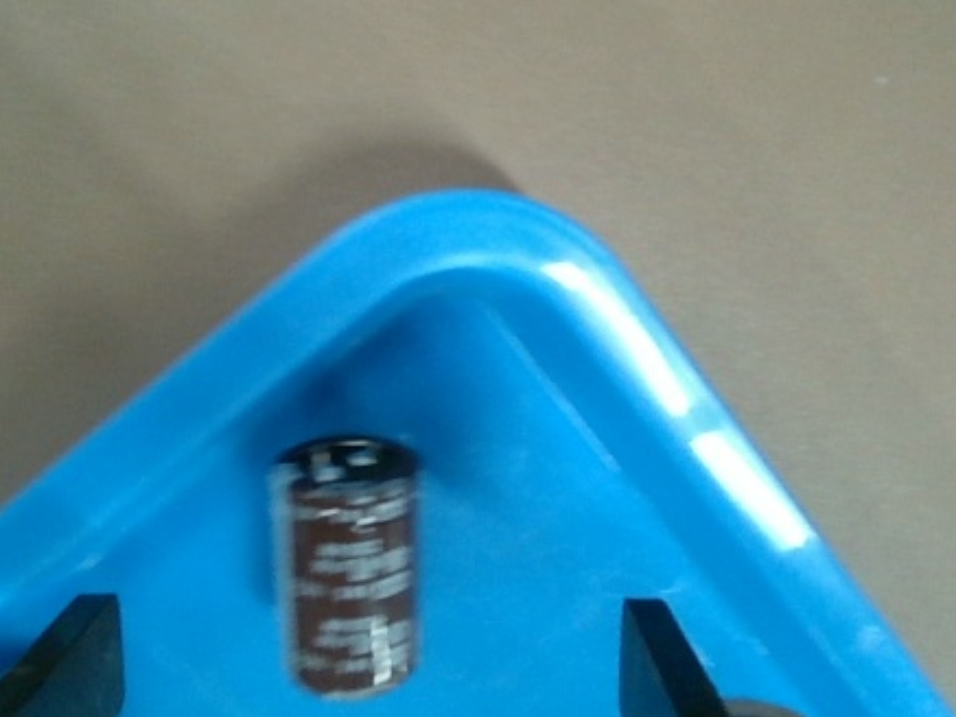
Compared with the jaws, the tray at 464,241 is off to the right.
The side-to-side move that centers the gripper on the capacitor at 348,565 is 0.4 centimeters left.
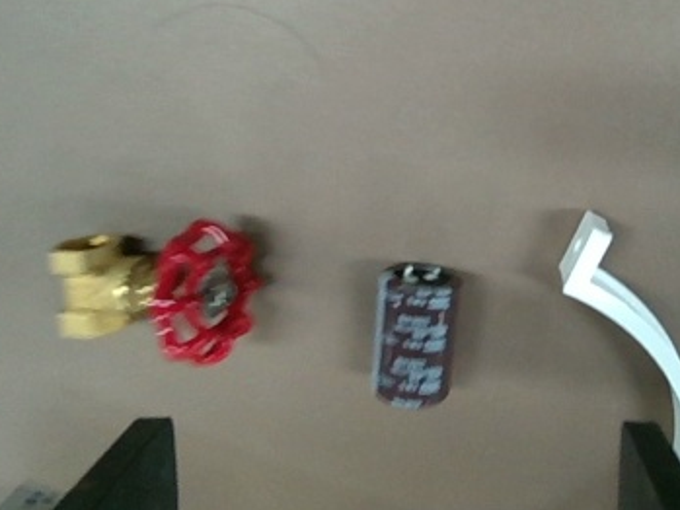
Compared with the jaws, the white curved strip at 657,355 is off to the right.
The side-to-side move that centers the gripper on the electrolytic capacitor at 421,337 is 0.2 centimeters right.
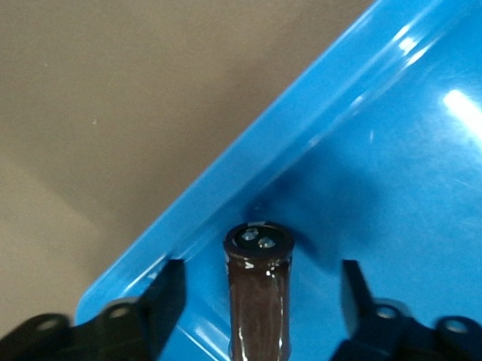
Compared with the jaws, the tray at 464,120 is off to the right.
